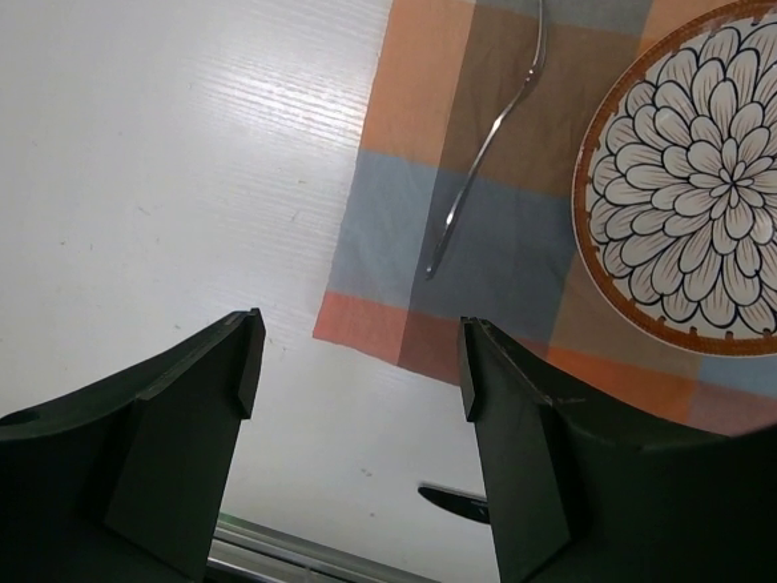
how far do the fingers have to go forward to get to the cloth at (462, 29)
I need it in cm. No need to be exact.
24 cm

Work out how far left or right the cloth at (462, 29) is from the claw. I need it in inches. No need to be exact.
right by 2 in

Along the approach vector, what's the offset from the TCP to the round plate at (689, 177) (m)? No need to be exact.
0.17 m

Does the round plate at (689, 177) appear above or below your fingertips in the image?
above

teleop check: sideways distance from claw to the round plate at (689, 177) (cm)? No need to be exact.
right by 20 cm

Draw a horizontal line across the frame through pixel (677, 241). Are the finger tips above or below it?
below

